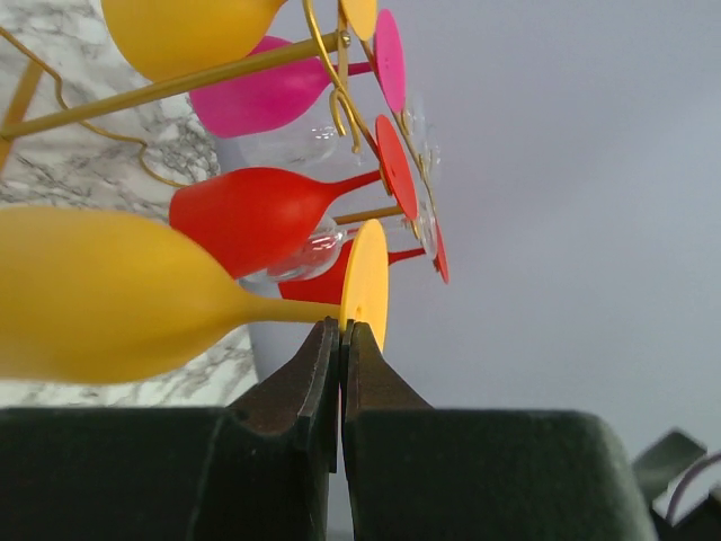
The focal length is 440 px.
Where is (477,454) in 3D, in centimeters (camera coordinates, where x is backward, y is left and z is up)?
(-3.2, -0.8, -1.3)

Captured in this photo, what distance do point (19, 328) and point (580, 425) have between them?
7.47 inches

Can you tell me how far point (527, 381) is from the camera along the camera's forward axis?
61.6 centimetres

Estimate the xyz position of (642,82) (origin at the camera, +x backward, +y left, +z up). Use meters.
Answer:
(-0.499, -0.318, 0.221)

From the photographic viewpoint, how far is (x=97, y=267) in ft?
0.530

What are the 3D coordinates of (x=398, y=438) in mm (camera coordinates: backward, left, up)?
(-32, -2, -12)

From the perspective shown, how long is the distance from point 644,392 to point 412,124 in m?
0.459

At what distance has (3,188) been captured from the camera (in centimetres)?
38.5

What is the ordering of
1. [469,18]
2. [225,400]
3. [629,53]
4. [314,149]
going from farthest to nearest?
[225,400] → [469,18] → [629,53] → [314,149]

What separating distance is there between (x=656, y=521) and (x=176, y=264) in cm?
31.5

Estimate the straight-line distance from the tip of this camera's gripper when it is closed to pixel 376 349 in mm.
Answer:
38

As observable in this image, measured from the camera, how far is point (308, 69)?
1.167ft

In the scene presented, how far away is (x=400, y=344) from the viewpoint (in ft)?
2.191

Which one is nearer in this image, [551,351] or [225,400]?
[551,351]

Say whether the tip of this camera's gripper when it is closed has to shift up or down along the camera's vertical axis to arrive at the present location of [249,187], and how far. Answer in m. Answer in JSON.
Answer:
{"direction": "up", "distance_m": 0.083}

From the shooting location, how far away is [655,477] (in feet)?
0.861

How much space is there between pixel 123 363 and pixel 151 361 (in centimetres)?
1.0

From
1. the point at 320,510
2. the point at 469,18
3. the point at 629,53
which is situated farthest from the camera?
the point at 469,18

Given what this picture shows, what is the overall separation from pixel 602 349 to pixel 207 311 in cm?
55.3

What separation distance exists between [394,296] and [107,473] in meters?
0.627

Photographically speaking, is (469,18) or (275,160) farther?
(469,18)

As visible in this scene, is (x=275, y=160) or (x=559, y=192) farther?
(x=559, y=192)

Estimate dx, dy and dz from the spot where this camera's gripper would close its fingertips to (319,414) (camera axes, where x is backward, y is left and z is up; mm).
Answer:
(76, 1, -4)

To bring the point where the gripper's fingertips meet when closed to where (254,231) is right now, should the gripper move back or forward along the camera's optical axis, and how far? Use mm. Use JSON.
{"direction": "forward", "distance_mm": 171}

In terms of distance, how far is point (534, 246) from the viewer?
0.576 meters

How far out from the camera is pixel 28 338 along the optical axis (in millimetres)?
161

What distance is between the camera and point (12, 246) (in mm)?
161
